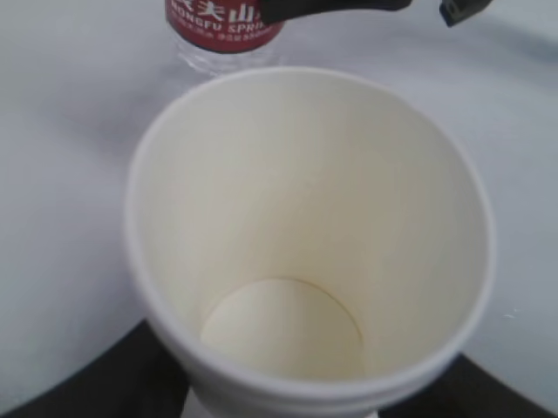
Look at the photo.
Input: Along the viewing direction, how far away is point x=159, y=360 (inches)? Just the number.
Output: 3.2
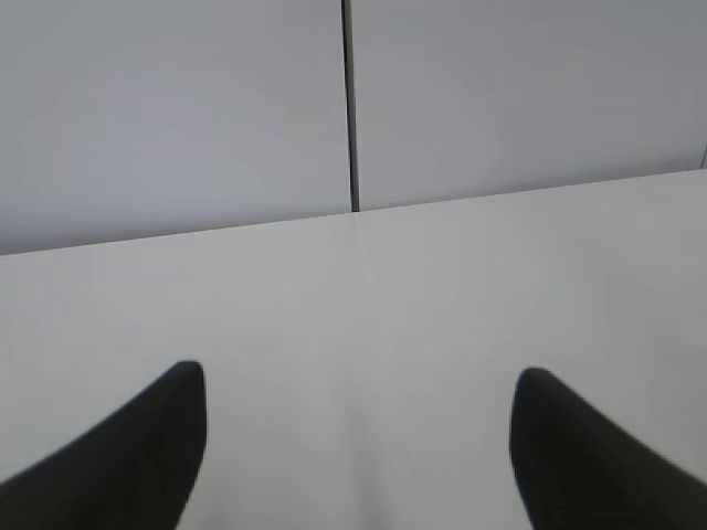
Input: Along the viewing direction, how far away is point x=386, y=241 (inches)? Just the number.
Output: 19.5
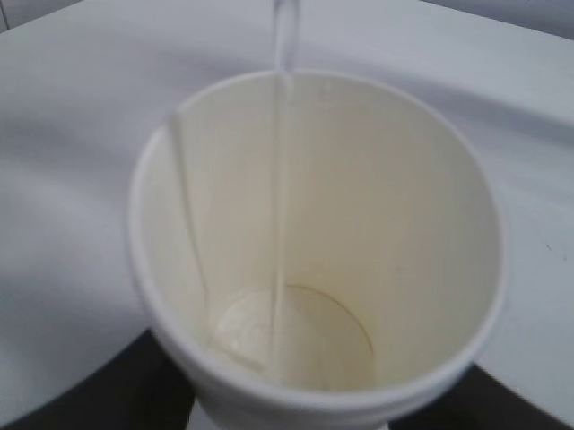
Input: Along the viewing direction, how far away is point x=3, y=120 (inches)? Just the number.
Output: 10.3
